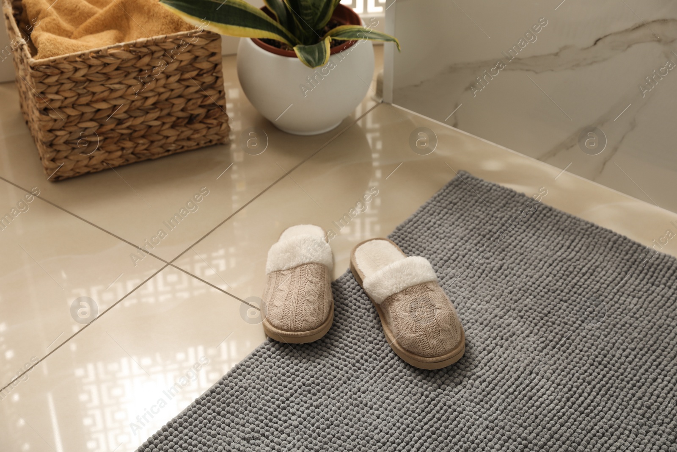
teleop here, will the slipper sole at pixel (393, 339) fit between the pads at 20 cm open? -> Yep
How long is it, the white ceramic planter? Tell me briefly. -> Around 23 cm, longest side.
the knitted slipper at pixel (409, 303) how wide
Tell me briefly. -> About 10 cm across.
